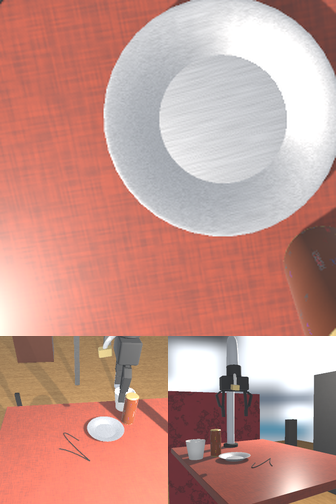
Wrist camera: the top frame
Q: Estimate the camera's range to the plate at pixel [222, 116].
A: ~31 cm.
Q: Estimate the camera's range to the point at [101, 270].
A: ~34 cm.
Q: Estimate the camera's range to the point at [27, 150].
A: ~34 cm.
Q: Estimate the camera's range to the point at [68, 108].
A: ~33 cm.
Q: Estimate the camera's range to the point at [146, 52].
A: ~30 cm.
